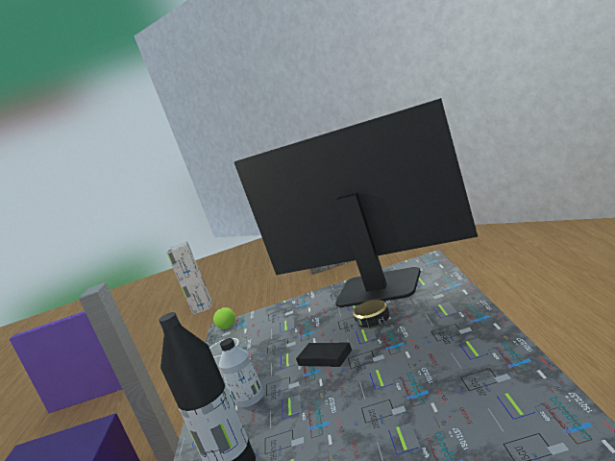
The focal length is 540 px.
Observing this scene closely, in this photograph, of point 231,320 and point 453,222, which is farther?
point 231,320

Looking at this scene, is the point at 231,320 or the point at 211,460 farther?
the point at 231,320

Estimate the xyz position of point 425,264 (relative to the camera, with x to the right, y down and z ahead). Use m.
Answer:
(0.333, 0.097, 1.542)

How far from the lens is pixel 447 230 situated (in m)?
1.370

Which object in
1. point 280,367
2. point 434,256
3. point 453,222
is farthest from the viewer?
point 434,256

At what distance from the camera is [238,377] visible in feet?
3.674

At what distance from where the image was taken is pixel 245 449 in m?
0.939

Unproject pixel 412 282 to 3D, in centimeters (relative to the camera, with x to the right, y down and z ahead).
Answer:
(27.7, 13.8, 143.1)

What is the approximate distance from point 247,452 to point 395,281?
0.680 metres

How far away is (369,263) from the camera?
143.9 centimetres

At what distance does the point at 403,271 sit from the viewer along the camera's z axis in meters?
1.522

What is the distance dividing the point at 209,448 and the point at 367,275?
2.242 ft

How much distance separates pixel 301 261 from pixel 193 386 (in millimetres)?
697

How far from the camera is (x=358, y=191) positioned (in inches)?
55.20

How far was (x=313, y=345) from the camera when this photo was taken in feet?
4.122

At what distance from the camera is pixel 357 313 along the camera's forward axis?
51.42 inches

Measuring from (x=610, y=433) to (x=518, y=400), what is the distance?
0.481 ft
